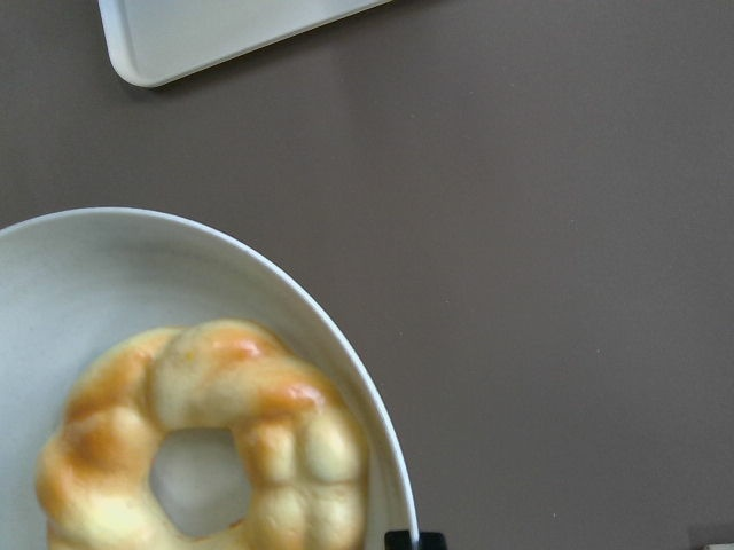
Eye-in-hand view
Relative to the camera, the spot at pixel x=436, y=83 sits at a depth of 36.1 cm.
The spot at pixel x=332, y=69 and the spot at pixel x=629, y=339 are 27.0 cm apart.
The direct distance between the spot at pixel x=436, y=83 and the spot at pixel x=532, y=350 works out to 19.0 cm.
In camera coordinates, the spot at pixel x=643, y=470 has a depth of 33.0 cm.
